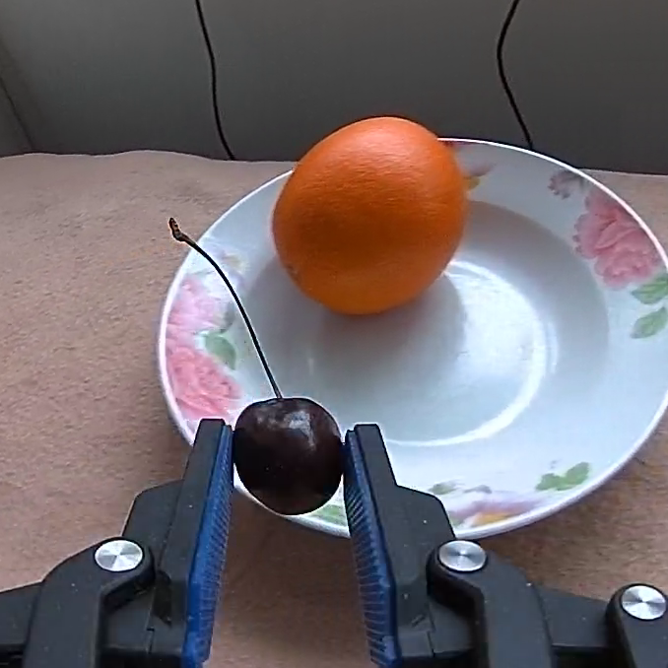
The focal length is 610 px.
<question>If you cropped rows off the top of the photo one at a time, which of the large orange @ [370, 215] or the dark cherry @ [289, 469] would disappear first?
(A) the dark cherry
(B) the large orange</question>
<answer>B</answer>
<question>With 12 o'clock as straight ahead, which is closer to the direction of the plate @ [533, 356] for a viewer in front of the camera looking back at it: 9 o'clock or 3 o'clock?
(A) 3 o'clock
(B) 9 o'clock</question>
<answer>B</answer>
